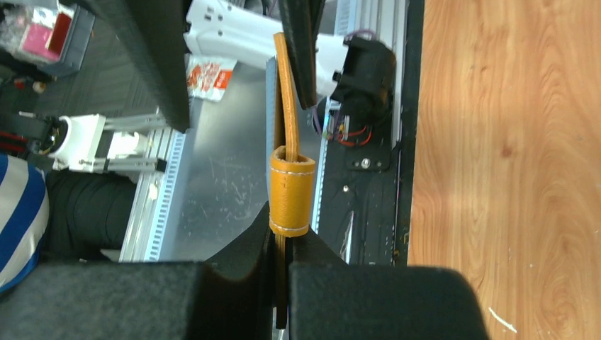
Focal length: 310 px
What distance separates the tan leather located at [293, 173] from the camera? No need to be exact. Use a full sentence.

Relative to the camera, the tan leather located at [293, 173] sits at a depth of 0.09 m.

